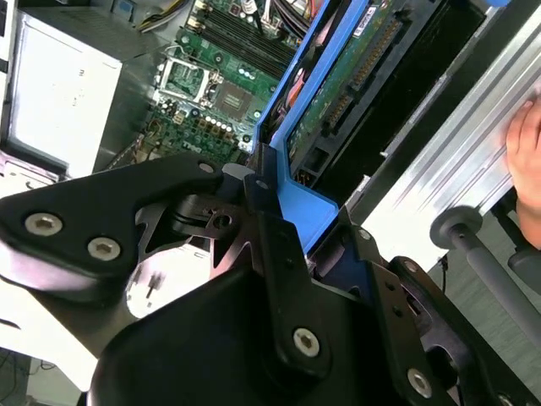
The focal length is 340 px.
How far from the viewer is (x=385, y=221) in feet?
1.764

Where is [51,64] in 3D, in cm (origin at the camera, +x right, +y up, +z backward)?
(-18.0, 11.3, -27.3)

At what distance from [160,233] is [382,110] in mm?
88

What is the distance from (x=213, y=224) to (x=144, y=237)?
0.073ft

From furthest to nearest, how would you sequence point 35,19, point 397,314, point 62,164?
1. point 62,164
2. point 35,19
3. point 397,314

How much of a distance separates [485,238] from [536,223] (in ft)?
3.648

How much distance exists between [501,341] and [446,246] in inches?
74.90

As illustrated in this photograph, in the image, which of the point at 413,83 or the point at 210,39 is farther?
the point at 210,39

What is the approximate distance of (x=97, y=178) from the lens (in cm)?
8.2

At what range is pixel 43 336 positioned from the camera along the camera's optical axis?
0.218 feet

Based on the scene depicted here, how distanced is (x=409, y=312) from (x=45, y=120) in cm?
33.4

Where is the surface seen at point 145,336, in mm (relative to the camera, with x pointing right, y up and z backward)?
(-22, -24, -58)

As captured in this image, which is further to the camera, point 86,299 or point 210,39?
point 210,39

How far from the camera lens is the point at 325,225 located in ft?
0.430

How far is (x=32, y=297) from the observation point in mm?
62

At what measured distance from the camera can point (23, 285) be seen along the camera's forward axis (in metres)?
0.063

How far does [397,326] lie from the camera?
0.080 m

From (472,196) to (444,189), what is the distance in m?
0.049

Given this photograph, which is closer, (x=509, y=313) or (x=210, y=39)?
(x=210, y=39)

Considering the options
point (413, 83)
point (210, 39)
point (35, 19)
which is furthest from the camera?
point (210, 39)

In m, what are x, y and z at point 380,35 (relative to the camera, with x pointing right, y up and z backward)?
(0.037, 0.056, -0.111)

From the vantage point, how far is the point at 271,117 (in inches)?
8.42

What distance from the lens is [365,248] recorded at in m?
0.116
